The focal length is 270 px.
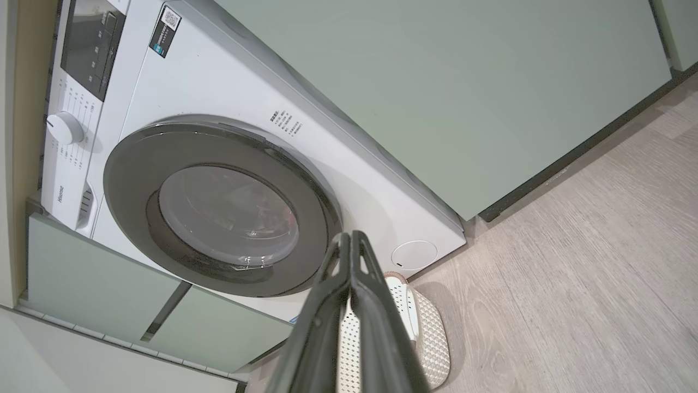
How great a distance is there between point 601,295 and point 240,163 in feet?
2.077

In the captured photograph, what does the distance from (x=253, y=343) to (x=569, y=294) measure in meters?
0.972

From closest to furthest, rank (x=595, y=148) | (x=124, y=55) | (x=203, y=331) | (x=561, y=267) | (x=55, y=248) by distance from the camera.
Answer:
1. (x=124, y=55)
2. (x=561, y=267)
3. (x=595, y=148)
4. (x=55, y=248)
5. (x=203, y=331)

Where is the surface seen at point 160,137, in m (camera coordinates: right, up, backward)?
(-0.308, 0.099, -0.429)

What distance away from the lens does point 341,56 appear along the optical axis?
386 millimetres

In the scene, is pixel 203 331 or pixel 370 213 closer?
pixel 370 213

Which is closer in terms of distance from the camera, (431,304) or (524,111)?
(524,111)

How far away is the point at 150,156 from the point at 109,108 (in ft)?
0.357

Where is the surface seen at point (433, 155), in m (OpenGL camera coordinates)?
(0.156, 0.078, -0.487)

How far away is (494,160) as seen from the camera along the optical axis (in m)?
0.496

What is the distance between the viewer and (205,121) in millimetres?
424

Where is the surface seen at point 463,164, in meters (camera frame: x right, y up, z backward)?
(0.217, 0.064, -0.498)

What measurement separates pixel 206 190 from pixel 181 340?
2.463 feet

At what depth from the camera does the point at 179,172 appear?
0.507 m

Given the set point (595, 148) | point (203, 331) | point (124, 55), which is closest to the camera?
point (124, 55)

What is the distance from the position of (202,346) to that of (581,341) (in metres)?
1.137

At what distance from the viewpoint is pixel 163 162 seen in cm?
47.5

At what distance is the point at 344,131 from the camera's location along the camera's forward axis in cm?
46.7

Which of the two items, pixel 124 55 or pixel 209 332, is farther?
pixel 209 332

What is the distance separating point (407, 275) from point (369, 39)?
21.92 inches

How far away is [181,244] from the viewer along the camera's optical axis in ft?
2.054

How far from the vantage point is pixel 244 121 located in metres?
0.435

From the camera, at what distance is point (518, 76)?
40.5 cm
